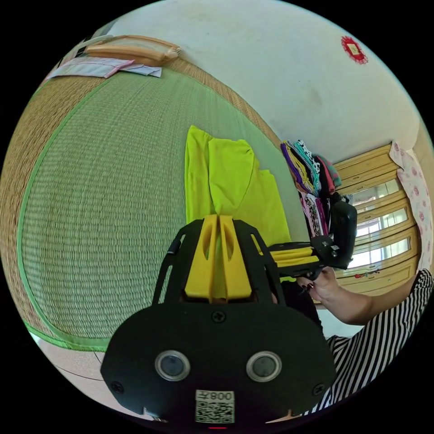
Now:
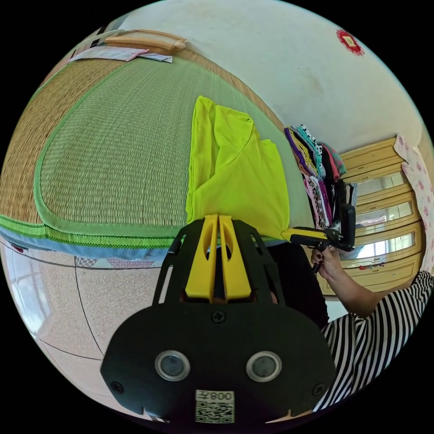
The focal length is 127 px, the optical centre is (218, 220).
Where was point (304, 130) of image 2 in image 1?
[302, 146]
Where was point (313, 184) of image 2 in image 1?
[310, 202]
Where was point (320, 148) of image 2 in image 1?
[317, 165]
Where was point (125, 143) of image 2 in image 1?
[104, 233]
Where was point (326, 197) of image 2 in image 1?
[323, 216]
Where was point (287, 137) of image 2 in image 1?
[284, 153]
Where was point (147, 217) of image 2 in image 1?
hidden
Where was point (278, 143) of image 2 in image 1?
[277, 165]
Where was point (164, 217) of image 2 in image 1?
hidden
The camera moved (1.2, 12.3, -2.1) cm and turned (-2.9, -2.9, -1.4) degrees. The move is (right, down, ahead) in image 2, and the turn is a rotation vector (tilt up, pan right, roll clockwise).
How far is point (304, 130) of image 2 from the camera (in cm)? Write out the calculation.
In image 1: (302, 146)
Lens distortion: too large to triangulate
Estimated depth ≈ 74.4 cm
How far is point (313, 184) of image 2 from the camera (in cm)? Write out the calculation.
In image 1: (310, 202)
Lens distortion: too large to triangulate
Estimated depth ≈ 80.0 cm
